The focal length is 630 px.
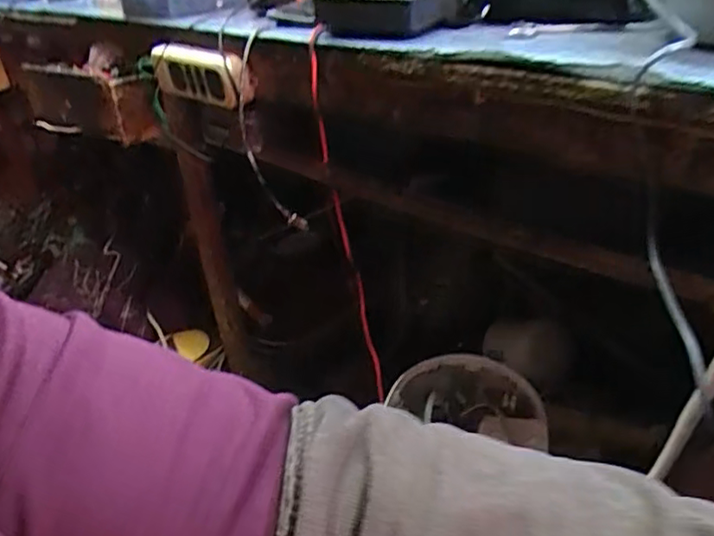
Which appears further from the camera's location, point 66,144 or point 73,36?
point 66,144

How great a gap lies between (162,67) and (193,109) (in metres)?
0.075

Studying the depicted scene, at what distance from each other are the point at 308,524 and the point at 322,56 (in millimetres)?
454

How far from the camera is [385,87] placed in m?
0.545

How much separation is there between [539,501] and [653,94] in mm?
278

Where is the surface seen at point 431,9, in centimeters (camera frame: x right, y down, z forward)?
(5.8, -20.1, 49.0)

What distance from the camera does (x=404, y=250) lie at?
1.329 m

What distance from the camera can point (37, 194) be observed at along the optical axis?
68.00 inches

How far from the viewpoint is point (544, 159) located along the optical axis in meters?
0.506

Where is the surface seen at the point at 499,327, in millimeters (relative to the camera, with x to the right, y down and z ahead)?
(273, 114, 1209)

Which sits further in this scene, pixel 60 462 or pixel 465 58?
pixel 465 58

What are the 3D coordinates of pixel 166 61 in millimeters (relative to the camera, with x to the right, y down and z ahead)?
(-230, -249, 759)

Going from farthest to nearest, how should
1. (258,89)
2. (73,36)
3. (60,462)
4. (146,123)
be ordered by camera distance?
(73,36) → (146,123) → (258,89) → (60,462)

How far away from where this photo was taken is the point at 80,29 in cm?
98.3

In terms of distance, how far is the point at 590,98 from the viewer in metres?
0.415

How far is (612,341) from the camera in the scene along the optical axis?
3.397 feet

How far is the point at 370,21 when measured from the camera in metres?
0.523

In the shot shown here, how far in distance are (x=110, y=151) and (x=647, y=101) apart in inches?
57.80

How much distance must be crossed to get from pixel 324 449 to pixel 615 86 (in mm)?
304

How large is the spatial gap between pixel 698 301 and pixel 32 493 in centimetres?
48.2

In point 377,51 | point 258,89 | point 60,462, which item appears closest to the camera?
point 60,462

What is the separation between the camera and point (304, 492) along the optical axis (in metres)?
0.212

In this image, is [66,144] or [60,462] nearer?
[60,462]
